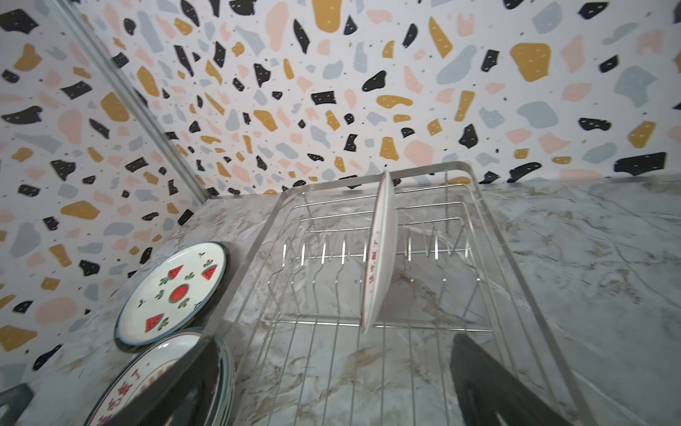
**Estimate the real-world distance between the spot at pixel (x=123, y=84) and the spot at pixel (x=212, y=282). Reply in plain English.**
Estimated: 55.9 cm.

**For my depth test, please say which of the spot at pixel (x=468, y=370) and the spot at pixel (x=123, y=84) is the farther object. Reply in plain English.**
I think the spot at pixel (x=123, y=84).

**Can you tell how far the spot at pixel (x=564, y=214) is from the camera? Reply in plain English.**
Approximately 36.0 cm.

